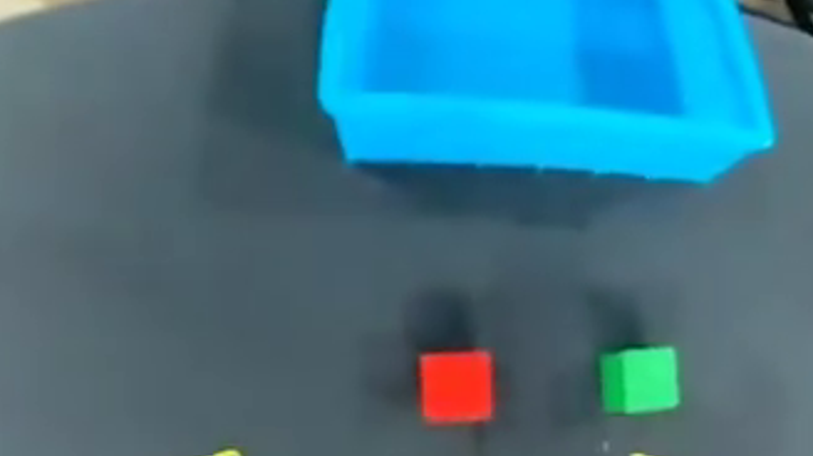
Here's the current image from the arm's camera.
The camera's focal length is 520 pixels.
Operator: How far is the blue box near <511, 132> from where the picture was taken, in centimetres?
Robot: 24.3 cm
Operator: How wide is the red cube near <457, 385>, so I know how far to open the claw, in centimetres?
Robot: 3.3 cm
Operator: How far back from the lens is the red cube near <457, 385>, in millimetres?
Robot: 230 mm
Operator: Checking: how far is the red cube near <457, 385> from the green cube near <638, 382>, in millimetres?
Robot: 89 mm
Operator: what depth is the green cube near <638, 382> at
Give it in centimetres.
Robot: 23.6 cm
